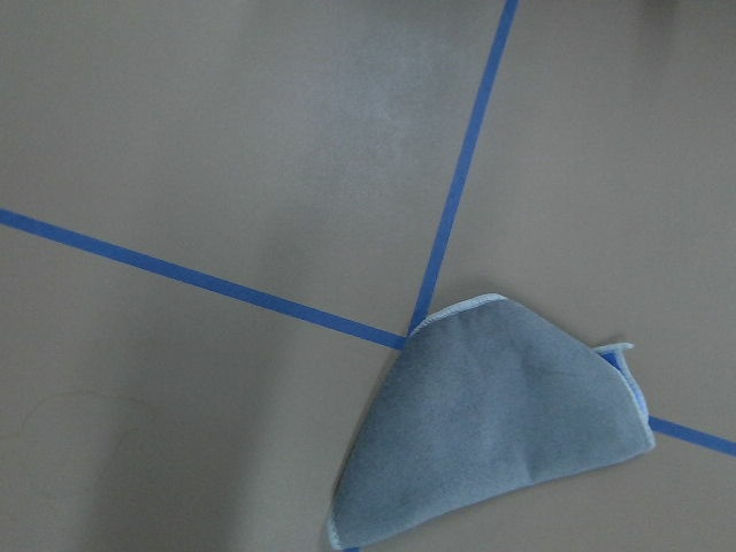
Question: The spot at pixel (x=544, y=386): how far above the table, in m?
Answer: 0.017 m

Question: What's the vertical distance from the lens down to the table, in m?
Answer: 0.381 m

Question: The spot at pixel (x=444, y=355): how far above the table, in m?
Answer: 0.021 m

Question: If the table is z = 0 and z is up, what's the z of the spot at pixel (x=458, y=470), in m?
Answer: 0.020 m

